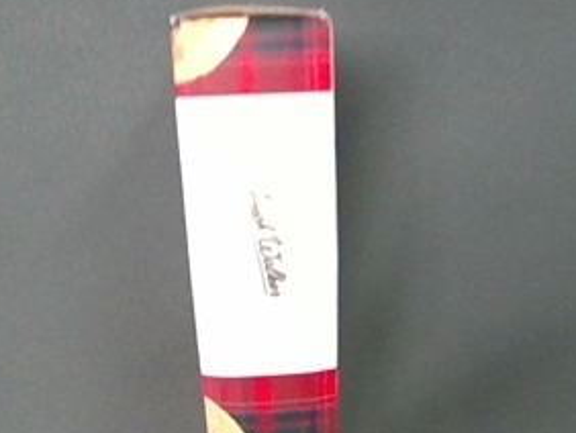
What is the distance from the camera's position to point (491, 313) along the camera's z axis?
30.2cm

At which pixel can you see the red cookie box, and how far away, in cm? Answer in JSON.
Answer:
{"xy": [264, 374], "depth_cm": 21.8}

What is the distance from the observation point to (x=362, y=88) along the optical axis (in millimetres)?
290

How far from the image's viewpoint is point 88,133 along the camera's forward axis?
0.291 m

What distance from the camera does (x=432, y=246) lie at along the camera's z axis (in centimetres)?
29.8

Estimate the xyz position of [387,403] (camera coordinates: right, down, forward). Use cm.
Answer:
(3.9, 7.4, 30.7)

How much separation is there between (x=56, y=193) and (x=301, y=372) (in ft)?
0.417

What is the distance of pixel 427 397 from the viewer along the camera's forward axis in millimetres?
307

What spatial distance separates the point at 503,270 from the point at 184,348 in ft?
0.411

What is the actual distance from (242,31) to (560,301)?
0.170 metres

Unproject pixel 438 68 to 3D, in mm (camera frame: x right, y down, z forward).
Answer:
(53, -51, 289)

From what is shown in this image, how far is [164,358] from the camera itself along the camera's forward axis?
11.93 inches

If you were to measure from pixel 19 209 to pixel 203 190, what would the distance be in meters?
0.113

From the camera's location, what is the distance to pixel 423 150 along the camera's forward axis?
29.3cm

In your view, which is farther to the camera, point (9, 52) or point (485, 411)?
point (485, 411)

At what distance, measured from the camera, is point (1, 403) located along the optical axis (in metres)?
0.305
